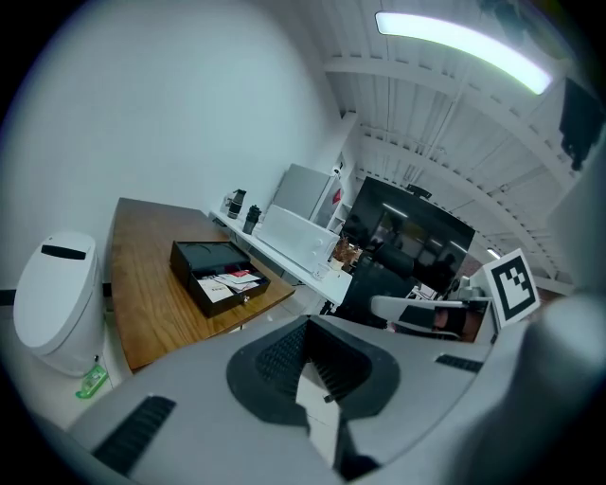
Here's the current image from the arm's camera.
(1) Say which is more distant from the camera: the spot at pixel column 264, row 116 or the spot at pixel column 224, row 327.
A. the spot at pixel column 224, row 327 B. the spot at pixel column 264, row 116
Solution: B
(2) Report the depth value at the spot at pixel column 223, row 170.
A. 385 mm B. 954 mm C. 1502 mm D. 606 mm
Solution: B
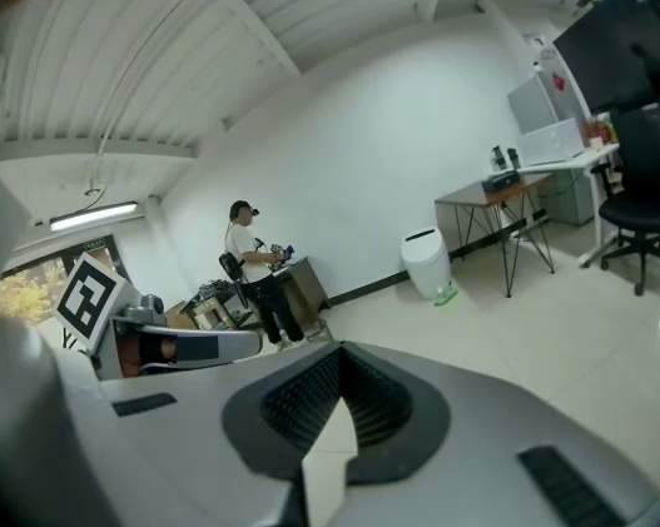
(3) Say which is more distant from the camera: the spot at pixel column 342, row 266 or the spot at pixel column 228, row 252.
A. the spot at pixel column 228, row 252 B. the spot at pixel column 342, row 266
Solution: B
(4) Report the depth value at the spot at pixel column 358, row 197.
A. 1936 mm B. 2991 mm C. 1253 mm D. 4620 mm
Solution: A
